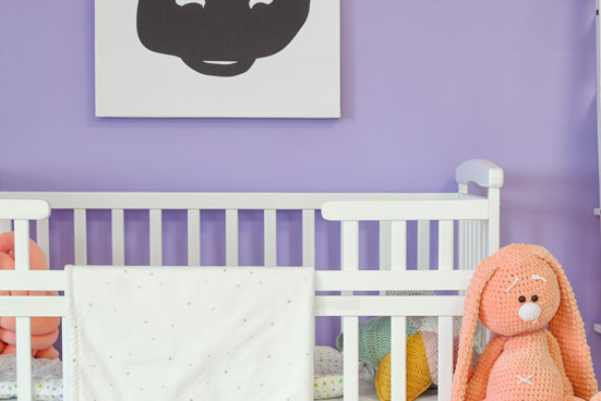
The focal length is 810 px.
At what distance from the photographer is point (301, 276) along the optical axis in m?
1.49

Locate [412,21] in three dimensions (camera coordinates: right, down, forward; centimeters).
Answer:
(29, -46, 207)

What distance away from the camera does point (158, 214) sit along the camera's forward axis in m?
2.01

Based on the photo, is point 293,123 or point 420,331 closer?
point 420,331

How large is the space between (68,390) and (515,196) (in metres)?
1.21

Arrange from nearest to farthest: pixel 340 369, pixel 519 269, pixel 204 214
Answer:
1. pixel 519 269
2. pixel 340 369
3. pixel 204 214

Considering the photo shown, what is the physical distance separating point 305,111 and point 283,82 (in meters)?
0.09

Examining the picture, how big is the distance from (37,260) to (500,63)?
122 centimetres

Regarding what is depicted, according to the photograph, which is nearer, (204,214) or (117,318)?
(117,318)

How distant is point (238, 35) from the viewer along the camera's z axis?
2.03 meters

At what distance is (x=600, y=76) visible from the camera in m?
2.00

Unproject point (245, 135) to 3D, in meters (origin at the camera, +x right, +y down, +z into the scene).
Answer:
(-0.14, -0.17, 2.07)

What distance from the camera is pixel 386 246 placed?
80.7 inches

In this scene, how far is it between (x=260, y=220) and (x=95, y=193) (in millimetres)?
415

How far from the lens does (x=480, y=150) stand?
2.09 m

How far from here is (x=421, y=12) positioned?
6.80 ft

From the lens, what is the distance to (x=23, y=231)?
1.50 meters

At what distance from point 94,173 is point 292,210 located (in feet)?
1.69

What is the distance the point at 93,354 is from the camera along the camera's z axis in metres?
1.49

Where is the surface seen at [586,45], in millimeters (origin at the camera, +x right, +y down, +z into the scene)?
(729, -396, 2086)

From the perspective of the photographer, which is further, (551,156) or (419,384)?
(551,156)

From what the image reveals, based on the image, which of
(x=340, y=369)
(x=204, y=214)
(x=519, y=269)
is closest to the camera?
(x=519, y=269)

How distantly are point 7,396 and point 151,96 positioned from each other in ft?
2.68
